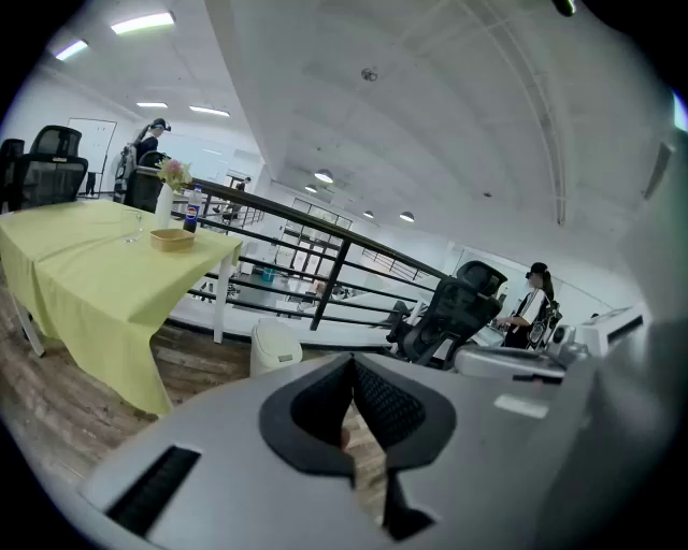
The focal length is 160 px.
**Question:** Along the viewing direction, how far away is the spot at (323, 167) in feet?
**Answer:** roughly 16.0 feet

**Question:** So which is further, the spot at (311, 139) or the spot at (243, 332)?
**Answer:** the spot at (311, 139)

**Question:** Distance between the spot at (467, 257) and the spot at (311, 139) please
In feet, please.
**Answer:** roughly 20.5 feet

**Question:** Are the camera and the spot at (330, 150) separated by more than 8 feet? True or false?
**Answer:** true

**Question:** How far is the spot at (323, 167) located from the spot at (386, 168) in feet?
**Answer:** roughly 7.1 feet

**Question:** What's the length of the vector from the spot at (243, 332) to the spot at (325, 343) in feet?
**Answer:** roughly 2.1 feet

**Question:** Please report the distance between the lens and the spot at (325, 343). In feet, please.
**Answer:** roughly 4.3 feet

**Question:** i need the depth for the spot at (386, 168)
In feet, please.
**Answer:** roughly 13.6 feet

